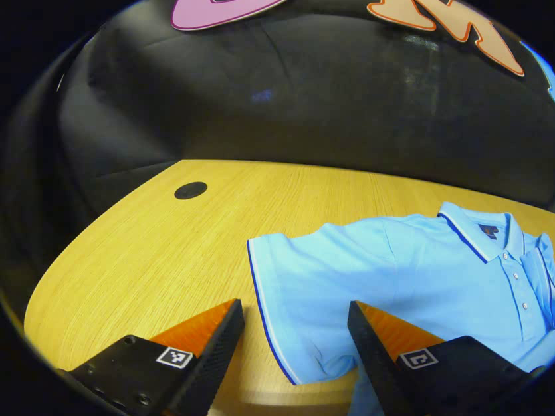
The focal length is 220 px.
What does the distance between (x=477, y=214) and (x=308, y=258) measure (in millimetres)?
248

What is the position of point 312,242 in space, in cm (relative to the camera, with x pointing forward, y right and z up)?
(18.8, 3.1, -3.6)

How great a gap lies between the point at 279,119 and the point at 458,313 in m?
0.353

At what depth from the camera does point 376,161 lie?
0.310 metres

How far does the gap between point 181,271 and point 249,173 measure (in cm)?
21.1

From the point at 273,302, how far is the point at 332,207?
5.72 inches

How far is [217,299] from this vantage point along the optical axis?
0.467 feet

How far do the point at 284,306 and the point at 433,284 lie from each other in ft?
0.406

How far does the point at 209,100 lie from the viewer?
306 millimetres

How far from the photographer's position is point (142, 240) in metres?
0.206

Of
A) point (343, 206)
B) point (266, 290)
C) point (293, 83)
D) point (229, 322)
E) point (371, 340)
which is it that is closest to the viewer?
point (371, 340)

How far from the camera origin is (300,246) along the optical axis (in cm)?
18.5

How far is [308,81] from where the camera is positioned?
0.839 ft

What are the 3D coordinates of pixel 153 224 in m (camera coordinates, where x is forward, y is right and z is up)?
(0.231, -0.155, -0.020)

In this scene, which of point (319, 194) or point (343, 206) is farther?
point (319, 194)

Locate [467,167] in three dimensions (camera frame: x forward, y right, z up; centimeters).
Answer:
(25.3, 32.7, 9.0)

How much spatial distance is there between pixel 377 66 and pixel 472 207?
0.274 m

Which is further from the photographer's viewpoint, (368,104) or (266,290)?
(368,104)

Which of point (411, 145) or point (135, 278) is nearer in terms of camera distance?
point (135, 278)

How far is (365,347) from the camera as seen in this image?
84 mm

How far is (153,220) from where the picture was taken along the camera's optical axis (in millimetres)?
238

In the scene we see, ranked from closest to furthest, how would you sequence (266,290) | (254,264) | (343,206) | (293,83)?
(266,290) → (254,264) → (343,206) → (293,83)

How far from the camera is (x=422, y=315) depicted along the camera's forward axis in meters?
0.110
